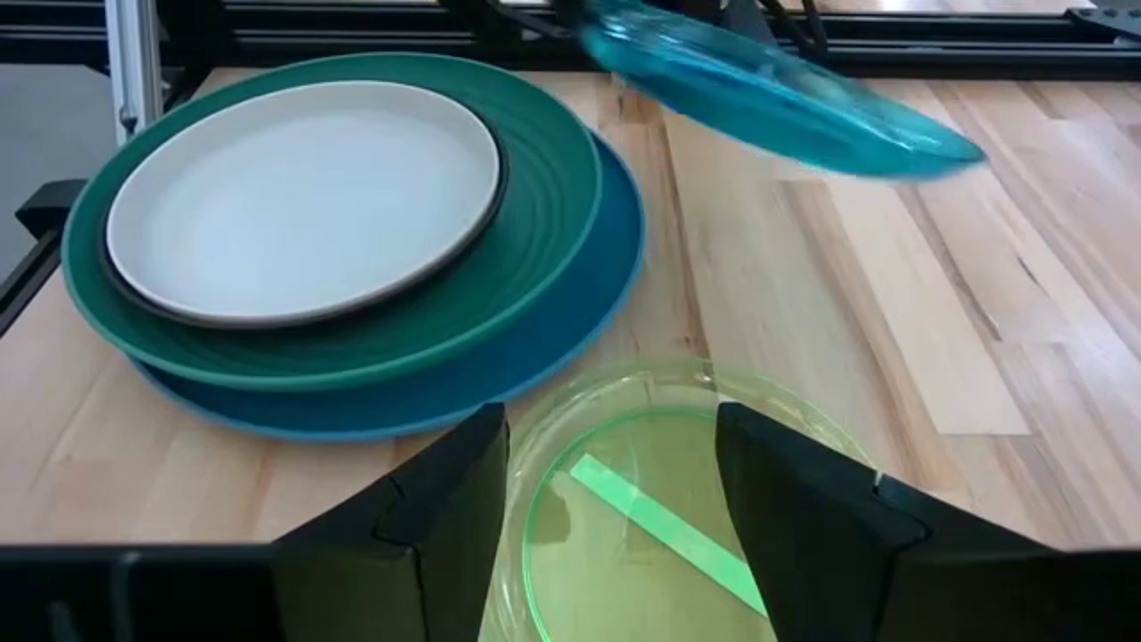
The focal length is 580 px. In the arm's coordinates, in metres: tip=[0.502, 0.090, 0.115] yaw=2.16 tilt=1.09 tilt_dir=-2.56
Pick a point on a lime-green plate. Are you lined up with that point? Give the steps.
Lime-green plate: pixel (651, 509)
Going straight down, the gripper lands at: (594, 608)
Gap right in the picture ≈ 0.023 m
Gap up in the picture ≈ 0.035 m
Picture right, in the arm's axes = (cos(yaw), sin(yaw)) = (cos(2.16), sin(2.16)) = (-0.556, 0.831)
Picture up, in the arm's axes = (-sin(yaw), cos(yaw)) = (-0.831, -0.556)
Move = gap right · picture right + gap up · picture up = 0.023 · (-0.556, 0.831) + 0.035 · (-0.831, -0.556) = (-0.042, 0.000) m
Target = tip + move = (0.502, 0.090) + (-0.042, 0.000) = (0.460, 0.090) m
Length of the move = √((-0.042)² + 0.000²) = 0.042 m
Lined up (within 0.02 m)? 0.042 ≥ 0.02, so no
